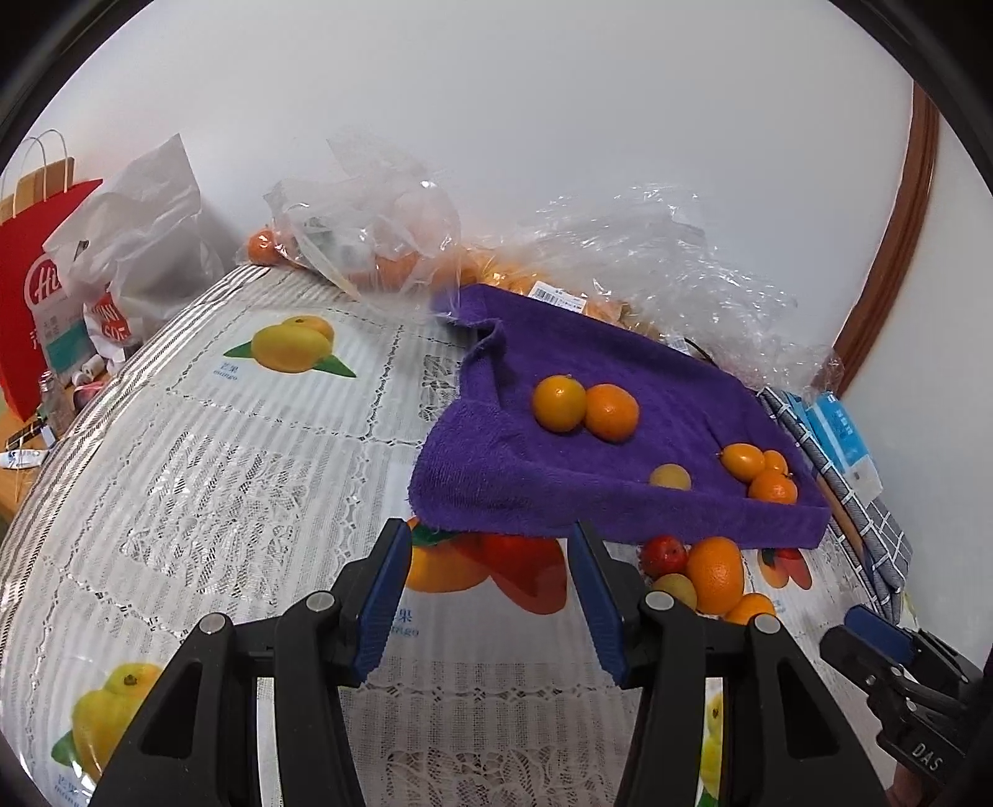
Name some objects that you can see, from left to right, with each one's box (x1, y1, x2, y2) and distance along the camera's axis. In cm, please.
orange fruit: [246, 227, 281, 266], 28.5 cm
purple towel: [409, 285, 830, 548], 15.1 cm
clear plastic bag: [467, 185, 840, 398], 41.7 cm
red fruit: [479, 534, 567, 615], 16.2 cm
orange fruit: [531, 375, 587, 433], 22.3 cm
orange fruit: [584, 384, 640, 443], 23.7 cm
red fruit: [640, 535, 688, 580], 17.2 cm
brown round fruit: [649, 464, 692, 490], 21.0 cm
brown round fruit: [652, 574, 698, 610], 15.4 cm
orange fruit: [684, 536, 744, 615], 15.6 cm
orange fruit: [720, 443, 765, 483], 26.1 cm
orange fruit: [723, 593, 776, 625], 15.0 cm
orange fruit: [748, 470, 798, 504], 23.3 cm
orange fruit: [763, 449, 789, 476], 27.6 cm

